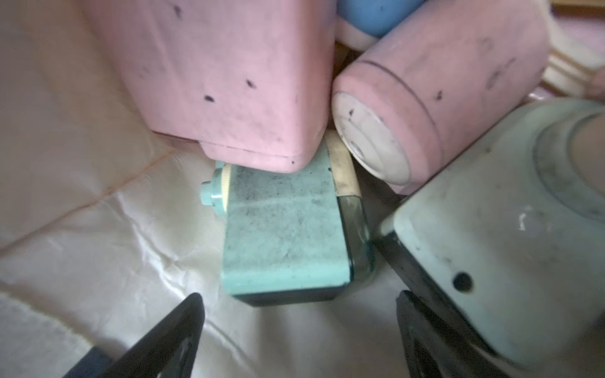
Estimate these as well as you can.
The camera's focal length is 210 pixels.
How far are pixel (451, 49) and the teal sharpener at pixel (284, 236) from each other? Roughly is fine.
3 inches
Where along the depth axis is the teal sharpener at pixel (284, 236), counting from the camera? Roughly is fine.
3 inches
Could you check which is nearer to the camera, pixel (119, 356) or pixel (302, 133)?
pixel (302, 133)
